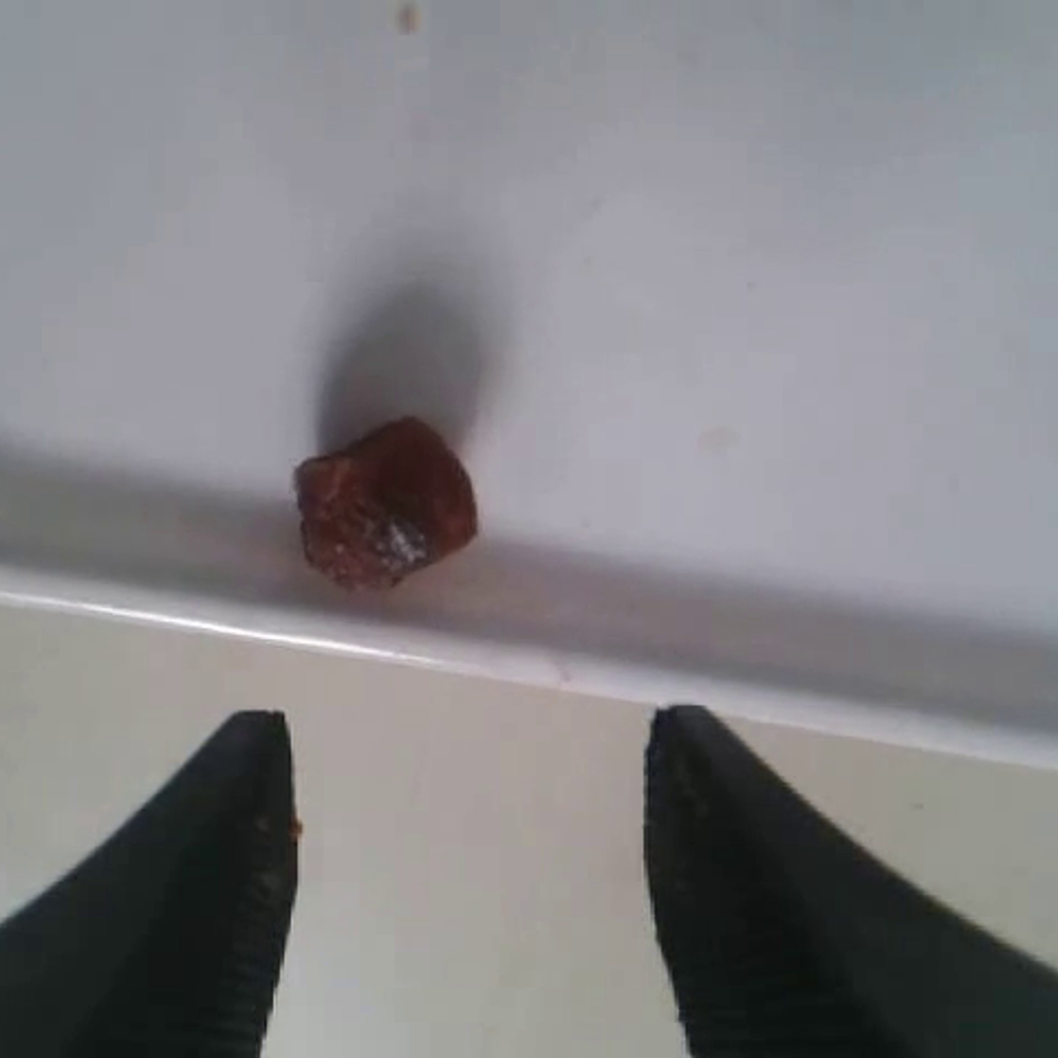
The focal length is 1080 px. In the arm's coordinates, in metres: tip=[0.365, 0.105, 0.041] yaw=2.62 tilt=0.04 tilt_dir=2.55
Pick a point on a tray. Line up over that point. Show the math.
Tray: at (770, 298)
Spot straight below the gripper: (452, 581)
Gap right in the picture ≈ 0.046 m
Gap up in the picture ≈ 0.045 m
Picture right, in the arm's axes = (cos(yaw), sin(yaw)) = (cos(2.62), sin(2.62)) = (-0.867, 0.498)
Picture up, in the arm's axes = (-sin(yaw), cos(yaw)) = (-0.498, -0.867)
Move = gap right × picture right + gap up × picture up = 0.046 × (-0.867, 0.498) + 0.045 × (-0.498, -0.867) = (-0.062, -0.016) m
Goal = tip + move = (0.365, 0.105) + (-0.062, -0.016) = (0.303, 0.089) m
Length of the move = √((-0.062)² + (-0.016)²) = 0.064 m
Lined up already (within 0.02 m)? 0.064 ≥ 0.02, so no
